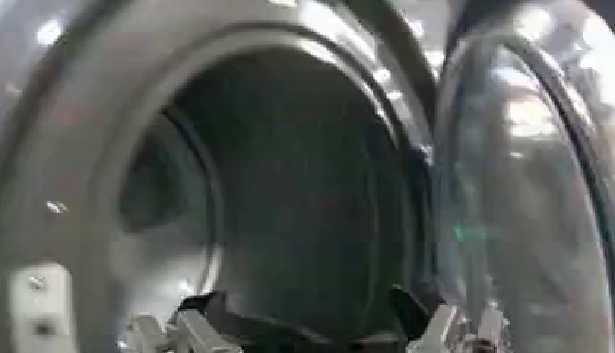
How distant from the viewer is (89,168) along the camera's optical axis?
323mm

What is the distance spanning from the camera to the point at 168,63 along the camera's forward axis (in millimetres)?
372

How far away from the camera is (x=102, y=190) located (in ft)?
1.086

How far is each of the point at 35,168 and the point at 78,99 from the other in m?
0.053

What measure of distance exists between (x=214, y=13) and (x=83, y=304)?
9.78 inches

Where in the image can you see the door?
(539, 207)

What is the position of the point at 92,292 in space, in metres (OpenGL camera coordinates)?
(-0.147, -0.079, -0.322)

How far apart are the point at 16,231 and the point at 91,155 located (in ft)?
0.221

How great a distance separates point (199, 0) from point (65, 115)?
148 millimetres

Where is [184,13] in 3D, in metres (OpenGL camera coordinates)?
(-0.097, 0.128, -0.378)

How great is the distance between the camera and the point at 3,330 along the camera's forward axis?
0.281m

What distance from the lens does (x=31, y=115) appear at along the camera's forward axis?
29.4 cm

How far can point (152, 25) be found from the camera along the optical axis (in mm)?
355

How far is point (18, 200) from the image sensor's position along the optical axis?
290 mm

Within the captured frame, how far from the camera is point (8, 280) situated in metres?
0.284
